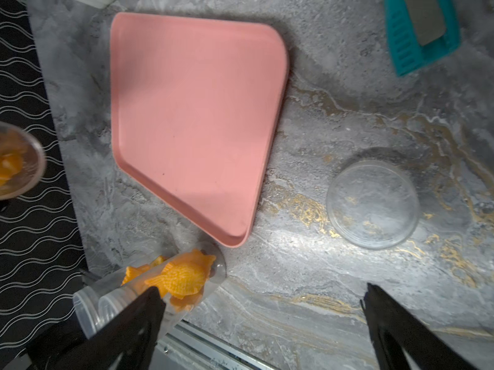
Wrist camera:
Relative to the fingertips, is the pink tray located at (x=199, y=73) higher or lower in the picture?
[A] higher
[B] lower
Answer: A
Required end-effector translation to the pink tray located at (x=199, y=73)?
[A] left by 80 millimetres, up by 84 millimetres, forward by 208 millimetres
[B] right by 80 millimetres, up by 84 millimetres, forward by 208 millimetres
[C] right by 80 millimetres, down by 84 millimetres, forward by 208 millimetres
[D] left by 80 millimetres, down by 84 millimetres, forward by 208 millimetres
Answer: A
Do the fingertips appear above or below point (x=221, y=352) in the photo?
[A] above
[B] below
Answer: A
